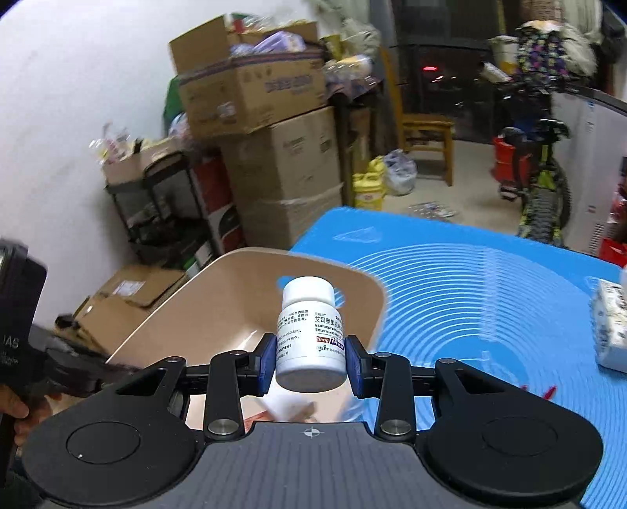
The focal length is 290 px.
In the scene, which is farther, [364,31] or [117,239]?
[364,31]

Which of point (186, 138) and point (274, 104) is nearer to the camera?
point (274, 104)

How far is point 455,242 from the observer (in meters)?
0.476

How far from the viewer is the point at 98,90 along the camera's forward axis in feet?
2.397

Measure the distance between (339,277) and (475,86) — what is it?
9.788ft

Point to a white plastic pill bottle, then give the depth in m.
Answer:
(310,333), 0.125 m

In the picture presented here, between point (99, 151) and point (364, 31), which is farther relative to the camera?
point (364, 31)

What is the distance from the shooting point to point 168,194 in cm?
101.9

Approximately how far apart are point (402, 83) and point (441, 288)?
2.337 metres

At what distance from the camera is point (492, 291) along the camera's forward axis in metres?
0.372

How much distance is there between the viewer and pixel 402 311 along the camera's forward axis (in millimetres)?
375

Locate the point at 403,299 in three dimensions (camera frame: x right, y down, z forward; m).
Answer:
(0.128, 0.033, 0.391)

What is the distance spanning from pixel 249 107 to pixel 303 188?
1.167 ft

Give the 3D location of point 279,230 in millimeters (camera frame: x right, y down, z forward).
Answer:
(-108, -158, 1008)

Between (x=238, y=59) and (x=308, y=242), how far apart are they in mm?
530

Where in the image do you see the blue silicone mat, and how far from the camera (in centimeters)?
(470,274), 40.6 centimeters

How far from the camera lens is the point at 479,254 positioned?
1.445 ft

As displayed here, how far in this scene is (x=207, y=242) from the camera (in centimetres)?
105.1

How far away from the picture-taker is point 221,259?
315 mm
